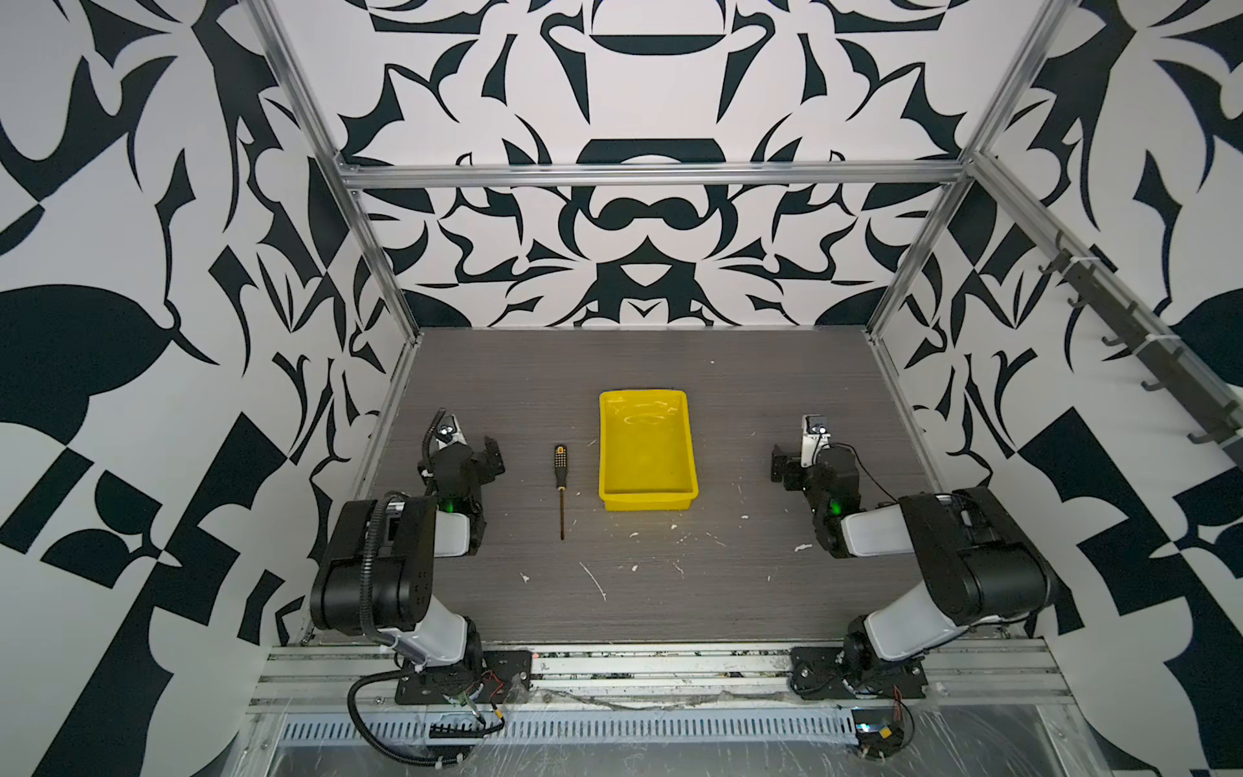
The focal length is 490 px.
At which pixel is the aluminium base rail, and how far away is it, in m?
(678, 666), 0.765 m
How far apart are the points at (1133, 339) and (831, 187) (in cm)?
55.6
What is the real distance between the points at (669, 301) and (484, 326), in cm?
48.2
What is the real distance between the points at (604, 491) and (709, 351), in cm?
53.3
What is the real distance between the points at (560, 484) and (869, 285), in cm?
87.0
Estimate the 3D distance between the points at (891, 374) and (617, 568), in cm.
83.0
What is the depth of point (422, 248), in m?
1.102
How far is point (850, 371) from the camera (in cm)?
117.8
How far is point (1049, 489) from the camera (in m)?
0.764
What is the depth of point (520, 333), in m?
1.243
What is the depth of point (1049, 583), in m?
0.458
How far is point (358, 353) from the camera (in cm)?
105.4
